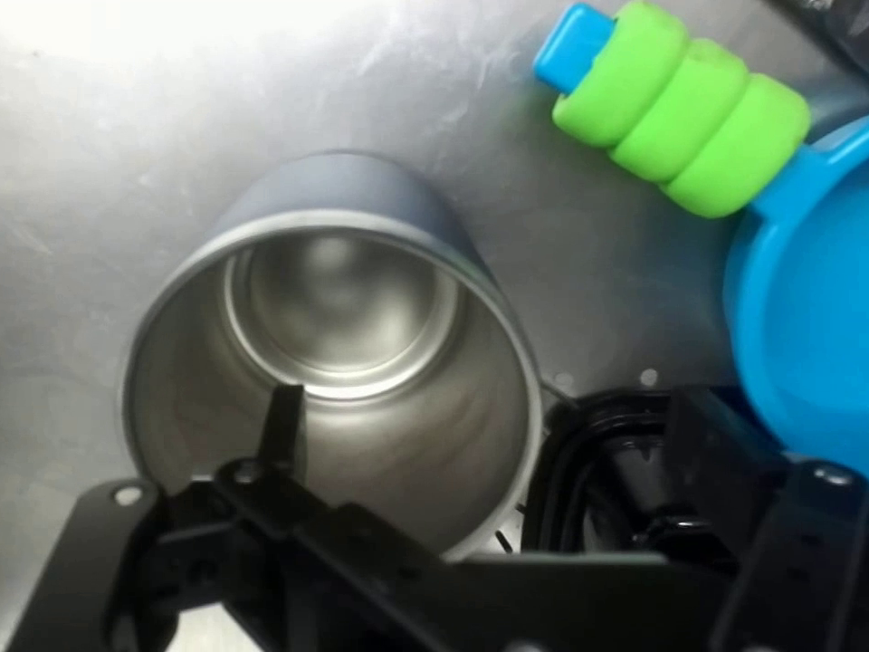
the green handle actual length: 53mm
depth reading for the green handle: 161mm
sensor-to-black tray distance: 235mm
